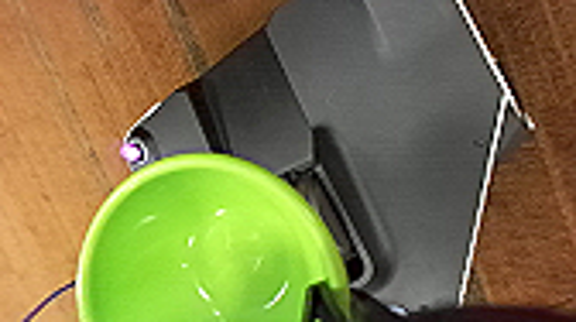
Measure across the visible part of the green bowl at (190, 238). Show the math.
Physical size: about 11.2 cm
Endpoints: (87, 238), (330, 238)
Size in pixels = 330 - 87 = 243 px
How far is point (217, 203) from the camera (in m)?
0.159
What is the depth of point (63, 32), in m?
1.019
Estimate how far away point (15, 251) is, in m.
1.584
